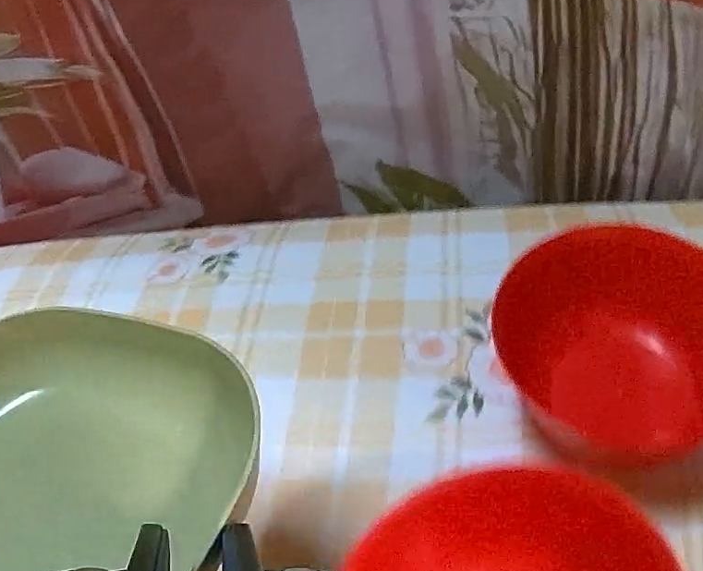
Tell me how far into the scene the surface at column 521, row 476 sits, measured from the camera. 9.0 in from the camera.
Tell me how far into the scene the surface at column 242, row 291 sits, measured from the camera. 15.3 in from the camera.
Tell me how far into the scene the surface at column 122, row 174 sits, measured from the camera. 20.4 in from the camera.
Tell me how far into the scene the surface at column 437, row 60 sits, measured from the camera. 16.4 in from the camera.
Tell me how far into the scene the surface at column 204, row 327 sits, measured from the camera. 14.7 in from the camera.
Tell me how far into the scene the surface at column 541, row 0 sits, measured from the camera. 14.8 in from the camera.
